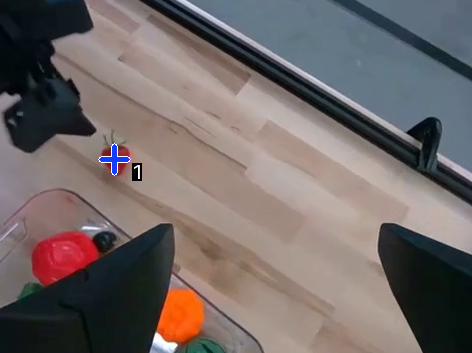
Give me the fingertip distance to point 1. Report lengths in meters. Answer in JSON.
{"estimate_m": 0.337}

